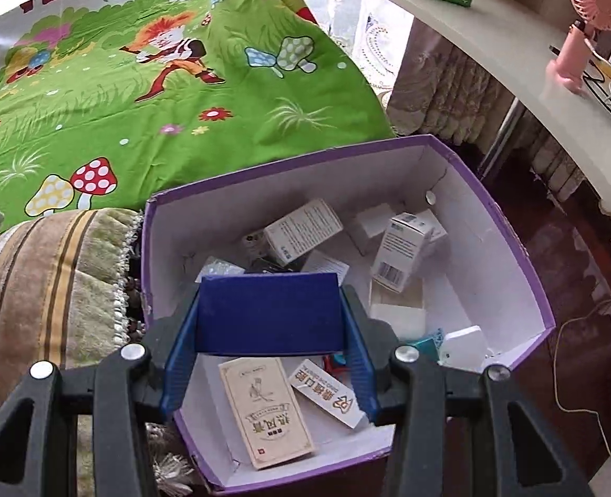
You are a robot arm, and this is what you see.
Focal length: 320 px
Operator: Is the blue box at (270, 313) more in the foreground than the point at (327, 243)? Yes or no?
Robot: yes
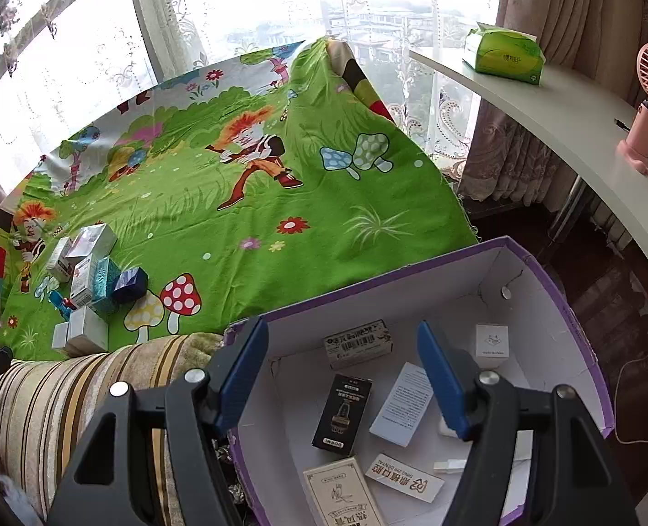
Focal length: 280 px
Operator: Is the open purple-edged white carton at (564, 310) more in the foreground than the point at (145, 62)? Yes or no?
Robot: yes
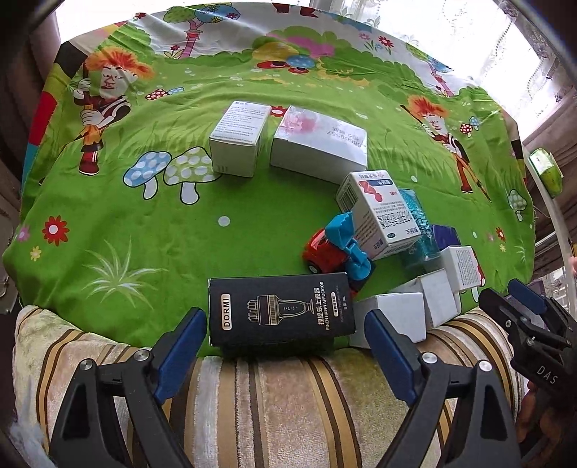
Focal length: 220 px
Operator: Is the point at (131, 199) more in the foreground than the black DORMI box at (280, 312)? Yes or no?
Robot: no
